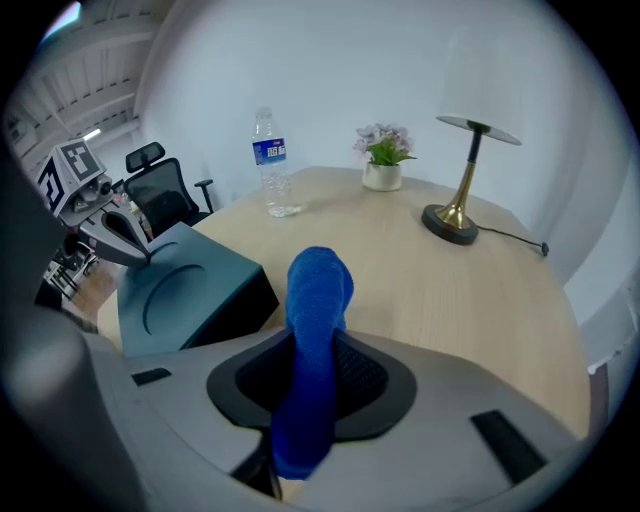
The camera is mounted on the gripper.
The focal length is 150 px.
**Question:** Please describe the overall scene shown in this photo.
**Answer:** The photo shows a light wooden table against a pale wall, with a clear plastic bottle, a small potted plant with pale flowers, and a lamp with a white shade and a gold-coloured stem standing on it. A blue fabric item is in the gripper in the foreground, and a dark teal box is to the left. A black office chair and another robotic device with black-and-white markers are visible further to the left.

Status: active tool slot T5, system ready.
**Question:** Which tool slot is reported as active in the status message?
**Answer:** The active tool slot is T5.

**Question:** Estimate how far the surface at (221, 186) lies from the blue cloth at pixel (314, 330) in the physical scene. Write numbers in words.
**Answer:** one hundred fifty-seven centimetres

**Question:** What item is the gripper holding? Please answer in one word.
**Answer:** Cloth

